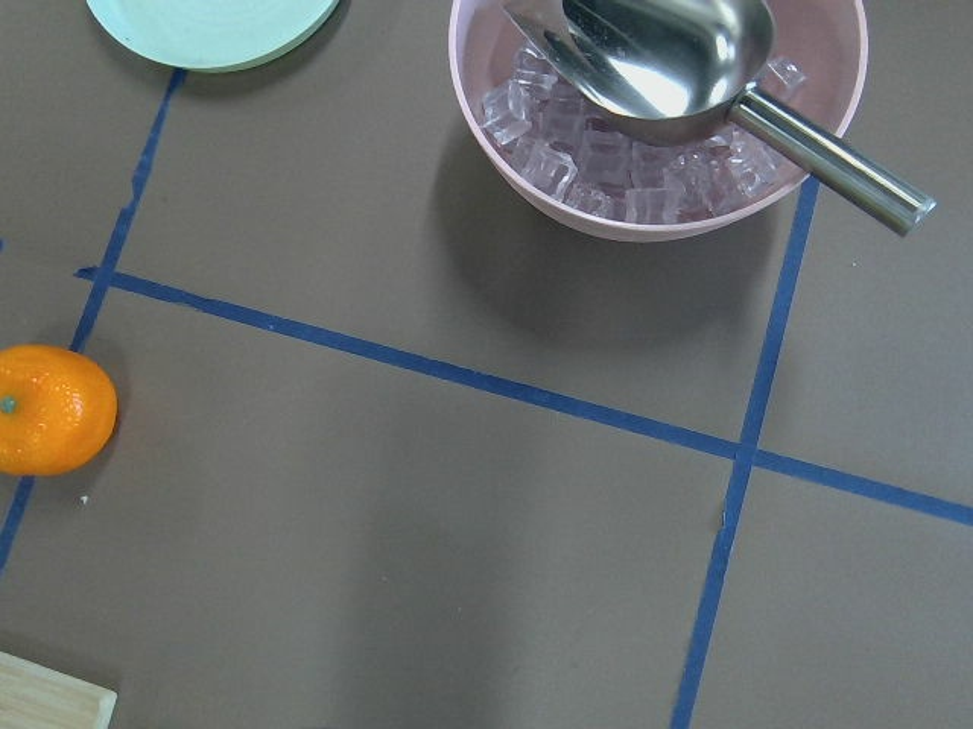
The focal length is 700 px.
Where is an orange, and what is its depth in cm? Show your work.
Pixel: (58, 401)
Edge pixels: (58, 348), (58, 473)
Size in the image = 473 - 348 = 125 px
True size ~ 6.9 cm
Distance from the camera = focal length * true size / size in the image = 700 * 6.9 / 125 = 38.6 cm
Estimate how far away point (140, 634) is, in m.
0.402
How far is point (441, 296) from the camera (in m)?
0.421
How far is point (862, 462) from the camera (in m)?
0.393
